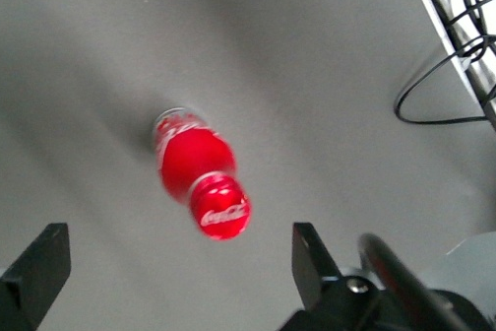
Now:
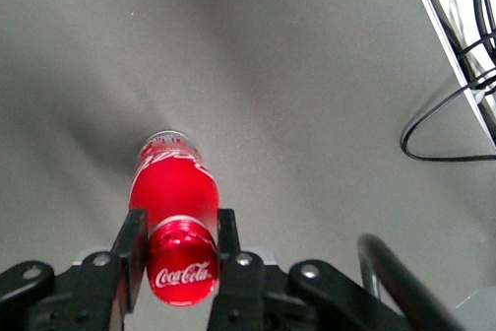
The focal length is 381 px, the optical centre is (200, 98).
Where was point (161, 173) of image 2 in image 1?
[188, 141]
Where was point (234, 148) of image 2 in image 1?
[243, 120]
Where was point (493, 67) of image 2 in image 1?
[478, 35]
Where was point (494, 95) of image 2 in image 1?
[480, 61]
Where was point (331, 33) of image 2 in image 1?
[327, 10]
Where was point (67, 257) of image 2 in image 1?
[98, 223]
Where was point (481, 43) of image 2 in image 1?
[467, 14]
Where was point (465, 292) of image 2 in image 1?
[454, 240]
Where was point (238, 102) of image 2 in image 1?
[245, 78]
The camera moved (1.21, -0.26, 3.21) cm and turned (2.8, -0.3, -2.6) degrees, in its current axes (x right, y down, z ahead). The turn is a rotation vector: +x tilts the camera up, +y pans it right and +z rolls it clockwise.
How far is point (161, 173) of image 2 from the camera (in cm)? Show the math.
Match in image 1: (188, 141)
Lens distortion: small
Without the rotation = (188, 141) rotated by (-2.8, 0.3, 2.6) degrees = (188, 159)
Shift in x = 188 - 161 = 27 px
Pixels from centre = 188 - 200 = -12 px
Depth = (focal length × move right - pixels from centre × move ahead) / shift = (381 × 1.21 - (-12) × 3.21) / 27 = (461.01 - (-38.52)) / 27 = 499.53 / 27 = 18.5 cm
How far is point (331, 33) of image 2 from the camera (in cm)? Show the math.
Match in image 1: (327, 10)
Lens distortion: small
Without the rotation = (327, 10) rotated by (-2.8, 0.3, 2.6) degrees = (331, 35)
Shift in y = 35 - 33 = 2 px, too small to triangulate
Depth by eye ≈ 34.2 cm
